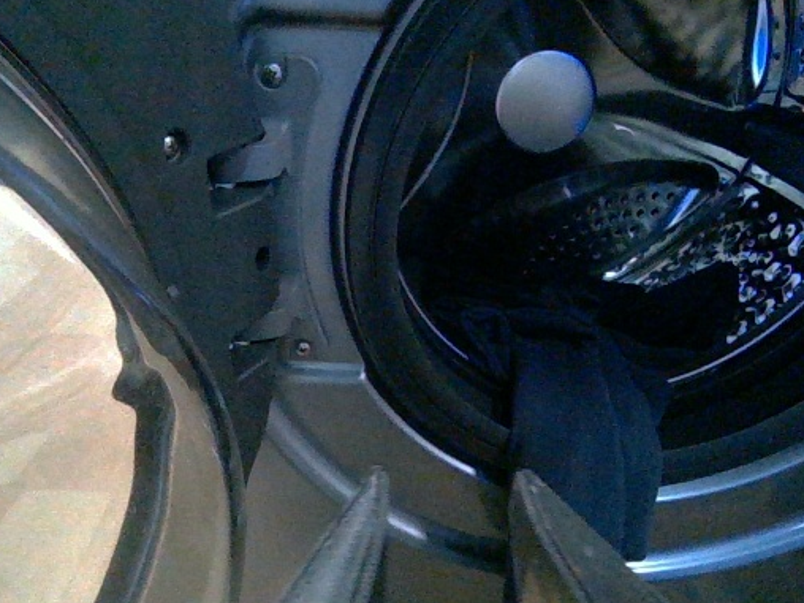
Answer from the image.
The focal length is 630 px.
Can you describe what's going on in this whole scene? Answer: The view looks into a front-loading washing machine with a shiny perforated metal drum and a dark rubber seal around its opening. Dark fabric lies in the drum and drapes out over the rim. The door is swung open on the left, and two gripper fingers are visible at the bottom edge.
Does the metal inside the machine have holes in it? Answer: Yes, it does.
Along the approach vector, what's the offset from the TCP to the hanging clothes near x=580, y=443? Answer: ~26.4 centimeters
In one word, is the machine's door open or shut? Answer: Open
Which way to the hanging clothes near x=580, y=443 from the tool tip, left or right? Answer: right
